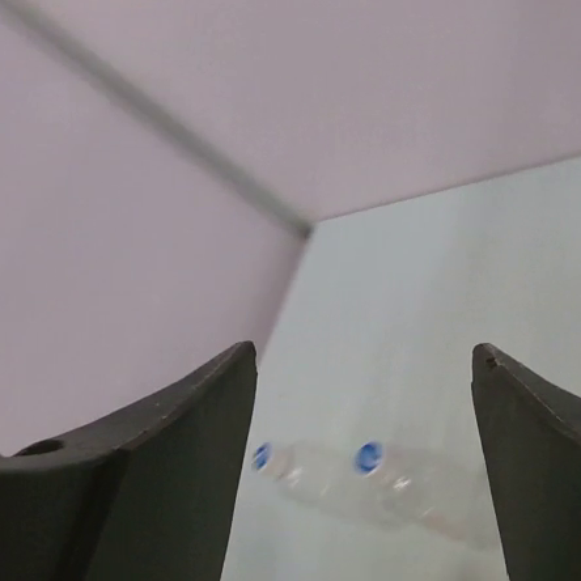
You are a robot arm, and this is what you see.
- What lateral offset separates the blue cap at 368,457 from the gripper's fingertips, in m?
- Right by 0.002 meters
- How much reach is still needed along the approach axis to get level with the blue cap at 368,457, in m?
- ~0.072 meters
